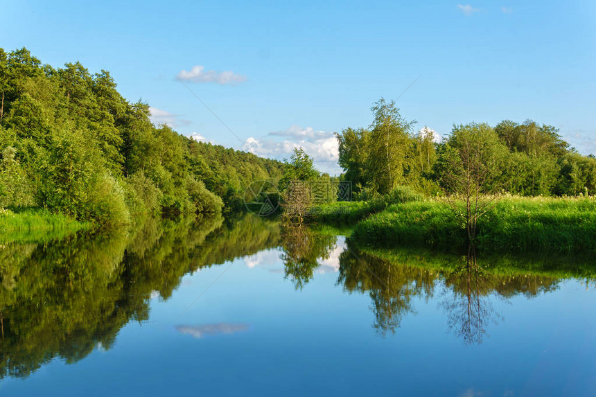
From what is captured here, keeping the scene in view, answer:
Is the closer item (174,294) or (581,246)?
(174,294)

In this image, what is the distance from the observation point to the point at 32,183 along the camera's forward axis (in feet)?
83.3

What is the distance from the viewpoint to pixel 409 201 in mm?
22203

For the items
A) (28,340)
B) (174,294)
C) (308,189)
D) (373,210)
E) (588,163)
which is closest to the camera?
(28,340)

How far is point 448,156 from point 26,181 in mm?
36248

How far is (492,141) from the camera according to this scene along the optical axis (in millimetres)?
45156

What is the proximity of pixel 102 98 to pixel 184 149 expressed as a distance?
28.1m

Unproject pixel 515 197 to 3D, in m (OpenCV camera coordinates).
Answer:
(10.63, -0.07, 19.62)

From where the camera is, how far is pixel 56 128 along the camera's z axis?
113ft

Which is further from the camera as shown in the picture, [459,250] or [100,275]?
[459,250]

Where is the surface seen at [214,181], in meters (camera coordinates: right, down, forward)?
(-15.32, -3.18, 73.56)

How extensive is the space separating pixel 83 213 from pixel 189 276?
16995 millimetres

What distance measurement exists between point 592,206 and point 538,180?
1119 inches

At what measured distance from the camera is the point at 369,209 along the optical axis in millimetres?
27078

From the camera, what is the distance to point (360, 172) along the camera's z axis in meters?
52.3

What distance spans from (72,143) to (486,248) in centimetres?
2317

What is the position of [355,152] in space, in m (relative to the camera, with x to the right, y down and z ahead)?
(8.05, -6.44, 56.47)

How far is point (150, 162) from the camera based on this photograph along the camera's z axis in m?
48.9

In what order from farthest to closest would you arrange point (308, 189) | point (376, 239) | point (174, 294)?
point (308, 189) → point (376, 239) → point (174, 294)

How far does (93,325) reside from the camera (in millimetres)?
6922

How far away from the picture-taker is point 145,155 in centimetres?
4950

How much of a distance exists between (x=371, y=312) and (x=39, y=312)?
6.34 metres

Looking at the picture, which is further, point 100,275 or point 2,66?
point 2,66
